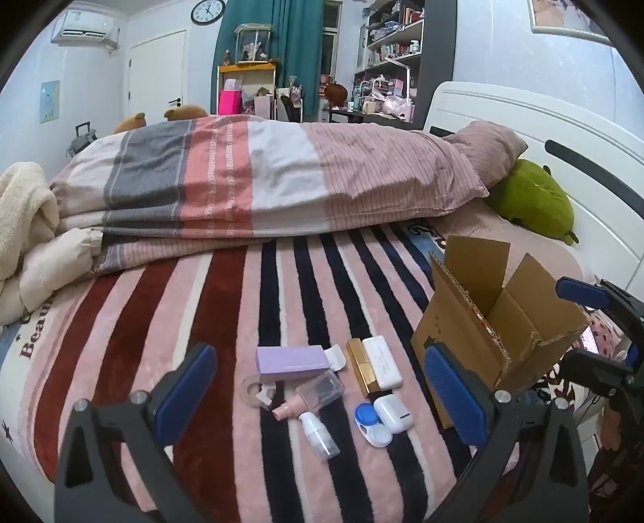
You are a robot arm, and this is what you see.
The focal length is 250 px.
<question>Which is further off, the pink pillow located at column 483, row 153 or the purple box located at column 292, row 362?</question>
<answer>pink pillow</answer>
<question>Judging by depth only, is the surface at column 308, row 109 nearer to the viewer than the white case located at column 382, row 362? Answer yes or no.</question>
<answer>No</answer>
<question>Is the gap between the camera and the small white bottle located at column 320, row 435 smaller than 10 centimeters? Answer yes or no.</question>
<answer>No</answer>
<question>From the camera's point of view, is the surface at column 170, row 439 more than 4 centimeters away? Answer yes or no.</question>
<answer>Yes</answer>
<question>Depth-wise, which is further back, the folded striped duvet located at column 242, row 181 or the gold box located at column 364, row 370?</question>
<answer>folded striped duvet</answer>
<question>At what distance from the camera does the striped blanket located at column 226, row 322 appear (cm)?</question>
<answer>36</answer>
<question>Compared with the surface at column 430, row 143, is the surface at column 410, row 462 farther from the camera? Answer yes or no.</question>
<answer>No</answer>
